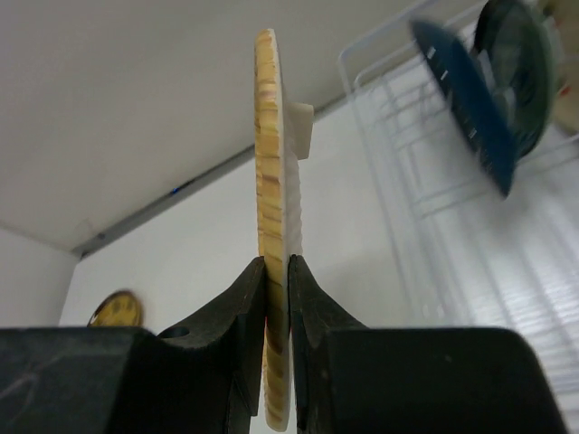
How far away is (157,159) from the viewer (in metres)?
0.68

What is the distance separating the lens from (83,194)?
724 mm

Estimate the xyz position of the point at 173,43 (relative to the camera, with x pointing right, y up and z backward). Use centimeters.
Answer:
(-17.2, 25.6, -51.6)

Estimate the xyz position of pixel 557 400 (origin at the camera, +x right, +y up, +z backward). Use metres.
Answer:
(0.202, -0.137, -0.269)

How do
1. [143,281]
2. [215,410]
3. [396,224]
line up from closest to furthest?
[215,410]
[396,224]
[143,281]

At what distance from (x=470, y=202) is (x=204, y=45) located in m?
0.42

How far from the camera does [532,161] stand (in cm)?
36.4

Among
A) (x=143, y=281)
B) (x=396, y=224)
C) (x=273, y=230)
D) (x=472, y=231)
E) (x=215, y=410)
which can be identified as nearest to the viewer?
(x=215, y=410)

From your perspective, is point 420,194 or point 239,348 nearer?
point 239,348

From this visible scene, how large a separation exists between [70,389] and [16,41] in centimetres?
63.9

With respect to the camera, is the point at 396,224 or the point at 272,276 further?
the point at 396,224

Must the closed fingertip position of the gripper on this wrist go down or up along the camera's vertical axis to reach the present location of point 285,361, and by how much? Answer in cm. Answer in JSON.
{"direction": "down", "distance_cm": 3.5}

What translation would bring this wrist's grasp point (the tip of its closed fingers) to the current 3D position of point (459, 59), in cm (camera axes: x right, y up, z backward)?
(14.7, 15.5, -15.1)

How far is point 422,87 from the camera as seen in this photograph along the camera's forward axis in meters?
0.49

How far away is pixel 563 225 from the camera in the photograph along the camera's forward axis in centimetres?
32.2

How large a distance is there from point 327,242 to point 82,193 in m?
0.54

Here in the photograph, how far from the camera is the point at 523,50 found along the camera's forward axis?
1.016 ft

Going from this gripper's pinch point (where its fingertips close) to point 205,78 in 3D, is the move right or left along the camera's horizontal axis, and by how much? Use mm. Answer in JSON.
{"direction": "left", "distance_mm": 129}

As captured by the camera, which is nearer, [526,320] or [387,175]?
[526,320]

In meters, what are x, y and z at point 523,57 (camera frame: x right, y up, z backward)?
(0.206, 0.144, -0.313)

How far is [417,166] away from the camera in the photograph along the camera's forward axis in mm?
439

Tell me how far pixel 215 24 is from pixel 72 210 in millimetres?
506

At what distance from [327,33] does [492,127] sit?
326 millimetres

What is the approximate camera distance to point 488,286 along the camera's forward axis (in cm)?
33.3

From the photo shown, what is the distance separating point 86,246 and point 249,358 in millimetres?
902

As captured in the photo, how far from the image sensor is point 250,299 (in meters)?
0.10

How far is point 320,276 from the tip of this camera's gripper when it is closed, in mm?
299
